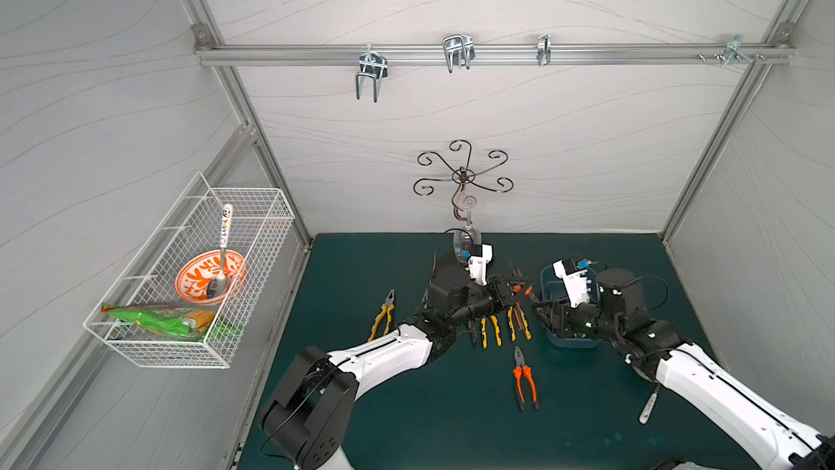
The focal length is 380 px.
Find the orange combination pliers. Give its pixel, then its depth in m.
(520, 368), 0.931 m
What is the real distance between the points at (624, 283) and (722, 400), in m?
0.201
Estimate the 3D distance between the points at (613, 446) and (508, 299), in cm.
42.0
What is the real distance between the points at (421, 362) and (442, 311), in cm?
9.4
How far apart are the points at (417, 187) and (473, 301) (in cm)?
33.9
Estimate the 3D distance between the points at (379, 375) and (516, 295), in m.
0.329
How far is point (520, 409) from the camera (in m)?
0.880
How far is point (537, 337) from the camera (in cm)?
100.1
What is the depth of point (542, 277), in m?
1.054
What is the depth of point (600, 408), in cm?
88.8
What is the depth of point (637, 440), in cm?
84.0
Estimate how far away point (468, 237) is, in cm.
93.5
